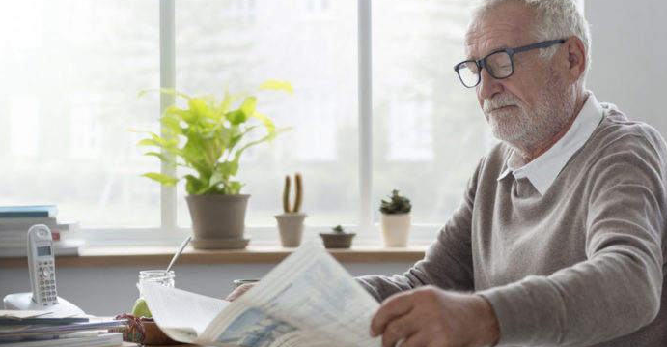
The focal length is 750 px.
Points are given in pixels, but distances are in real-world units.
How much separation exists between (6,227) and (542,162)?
74.5 inches

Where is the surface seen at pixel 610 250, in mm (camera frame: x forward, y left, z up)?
(978, -364, -101)

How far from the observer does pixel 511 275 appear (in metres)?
1.44

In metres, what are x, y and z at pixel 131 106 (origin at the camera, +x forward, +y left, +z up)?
(2.88, 0.77, 0.25)

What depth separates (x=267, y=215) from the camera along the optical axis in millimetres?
2881

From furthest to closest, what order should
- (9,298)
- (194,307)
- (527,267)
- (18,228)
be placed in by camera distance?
(18,228) > (9,298) > (527,267) > (194,307)

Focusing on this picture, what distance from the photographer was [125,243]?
9.40 feet

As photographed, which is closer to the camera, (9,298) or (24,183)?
(9,298)

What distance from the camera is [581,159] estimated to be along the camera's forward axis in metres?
1.36

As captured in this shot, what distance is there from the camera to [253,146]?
2867 mm

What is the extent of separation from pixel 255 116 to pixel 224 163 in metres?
0.20

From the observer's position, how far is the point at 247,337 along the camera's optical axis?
941mm

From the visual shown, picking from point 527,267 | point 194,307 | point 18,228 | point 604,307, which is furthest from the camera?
point 18,228

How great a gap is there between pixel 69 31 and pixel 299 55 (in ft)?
2.87

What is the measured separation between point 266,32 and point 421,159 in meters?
0.76

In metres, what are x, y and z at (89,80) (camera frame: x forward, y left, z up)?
(2.88, 0.92, 0.35)

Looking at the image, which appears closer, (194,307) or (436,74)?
(194,307)

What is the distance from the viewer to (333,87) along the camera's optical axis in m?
2.88

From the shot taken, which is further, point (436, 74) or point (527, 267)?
point (436, 74)

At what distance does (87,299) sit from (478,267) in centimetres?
157

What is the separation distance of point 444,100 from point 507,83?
54.9 inches

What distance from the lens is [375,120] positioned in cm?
287

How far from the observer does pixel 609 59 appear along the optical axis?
8.47 feet
